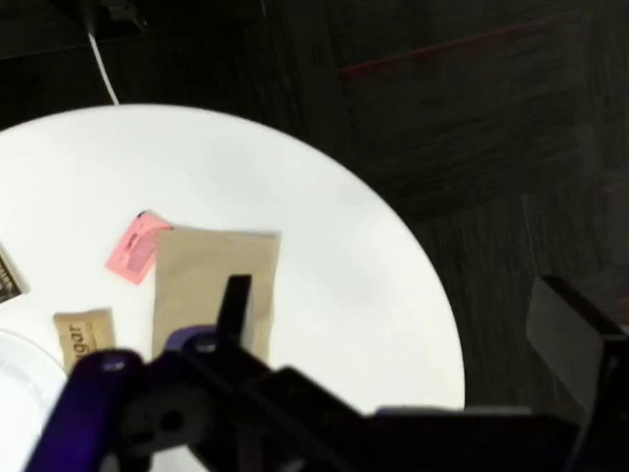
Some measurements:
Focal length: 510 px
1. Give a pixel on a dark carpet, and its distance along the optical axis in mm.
column 541, row 123, 1356 mm
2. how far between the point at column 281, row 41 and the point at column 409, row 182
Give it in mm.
463
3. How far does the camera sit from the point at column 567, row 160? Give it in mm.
1387
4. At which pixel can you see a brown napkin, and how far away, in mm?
column 194, row 277, 463 mm
